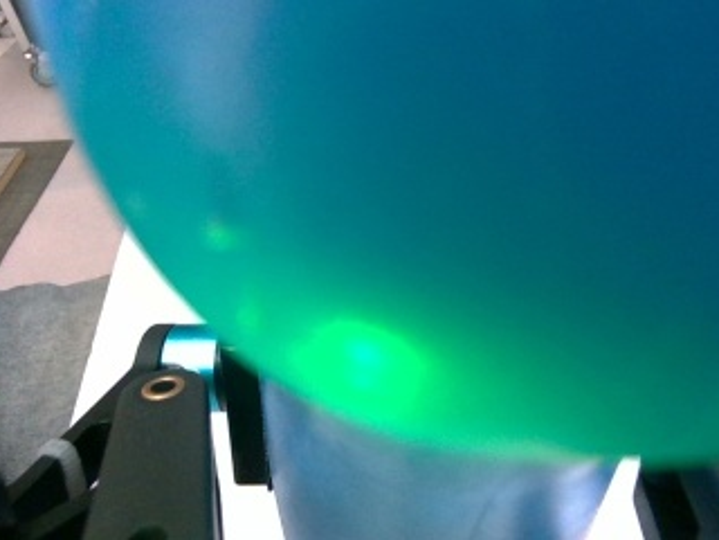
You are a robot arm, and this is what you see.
Prompt: How far into the scene is the spot at pixel (x=340, y=478), counting from the camera (cm)?
Response: 7.3 cm

Prompt: How far into the scene is the spot at pixel (x=59, y=421), counting from the camera (cm)?
Response: 27.5 cm

Prompt: How far into the scene is the spot at pixel (x=169, y=343), counting from the camera (cm)?
Response: 9.0 cm

Prompt: How far into the scene is the spot at pixel (x=389, y=469), counting from the camera (cm)?
Response: 6.8 cm

Prompt: How far into the scene is the spot at pixel (x=19, y=140), counting from the camera (cm)?
Response: 153.2 cm

Prompt: How far into the scene is the spot at pixel (x=37, y=291), counting from the camera (cm)?
Response: 32.7 cm

